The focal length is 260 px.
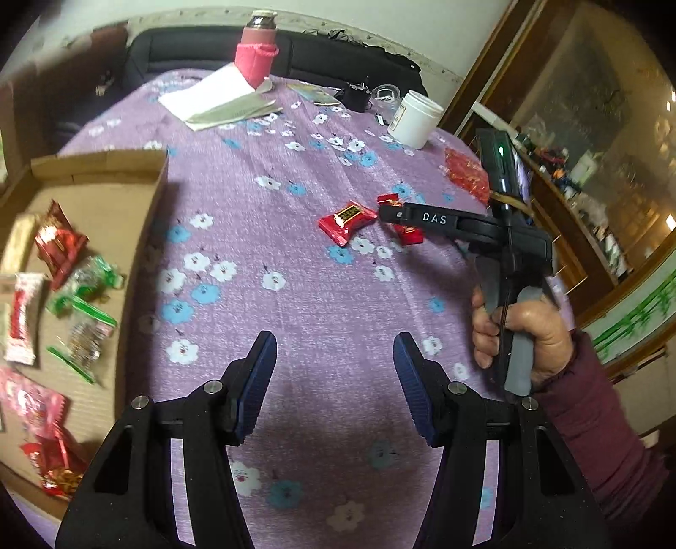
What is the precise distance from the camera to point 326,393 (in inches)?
6.49

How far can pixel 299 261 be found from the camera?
0.22 metres

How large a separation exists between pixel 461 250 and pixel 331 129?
0.28 metres

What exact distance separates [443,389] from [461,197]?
1.415ft

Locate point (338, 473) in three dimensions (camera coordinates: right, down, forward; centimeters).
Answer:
(0.2, 12.8, 13.3)

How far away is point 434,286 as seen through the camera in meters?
0.26

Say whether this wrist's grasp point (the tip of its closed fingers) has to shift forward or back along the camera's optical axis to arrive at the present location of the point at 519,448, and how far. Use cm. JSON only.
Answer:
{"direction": "back", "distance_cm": 8.1}

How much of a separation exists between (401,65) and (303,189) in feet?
5.10

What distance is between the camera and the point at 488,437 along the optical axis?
0.207 feet

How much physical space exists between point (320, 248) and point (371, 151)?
0.660 ft

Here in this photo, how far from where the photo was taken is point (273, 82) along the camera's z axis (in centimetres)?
46.0

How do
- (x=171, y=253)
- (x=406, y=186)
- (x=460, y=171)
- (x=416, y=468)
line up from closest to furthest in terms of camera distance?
(x=416, y=468) → (x=171, y=253) → (x=406, y=186) → (x=460, y=171)

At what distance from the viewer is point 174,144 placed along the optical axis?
0.836 feet

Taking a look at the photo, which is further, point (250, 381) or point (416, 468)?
point (416, 468)

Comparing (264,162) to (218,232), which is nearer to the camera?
(218,232)

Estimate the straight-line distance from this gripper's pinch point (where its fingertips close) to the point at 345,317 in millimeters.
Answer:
76

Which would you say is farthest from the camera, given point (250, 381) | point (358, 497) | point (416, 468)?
point (416, 468)

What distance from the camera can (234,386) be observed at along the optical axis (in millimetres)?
79

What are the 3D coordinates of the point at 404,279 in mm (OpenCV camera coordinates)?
(69, 4, 252)

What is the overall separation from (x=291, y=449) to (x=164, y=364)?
3.85 inches

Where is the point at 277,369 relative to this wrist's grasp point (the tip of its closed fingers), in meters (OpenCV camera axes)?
(-0.038, 0.028, 0.034)

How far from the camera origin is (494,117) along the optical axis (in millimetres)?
992

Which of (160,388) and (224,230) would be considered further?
(224,230)

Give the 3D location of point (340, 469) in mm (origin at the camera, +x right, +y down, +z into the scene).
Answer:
(4, 126, 135)

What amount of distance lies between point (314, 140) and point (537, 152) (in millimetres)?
1228

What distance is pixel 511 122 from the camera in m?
1.14

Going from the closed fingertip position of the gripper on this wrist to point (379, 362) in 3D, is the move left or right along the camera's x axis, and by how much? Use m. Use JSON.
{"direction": "right", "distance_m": 0.034}
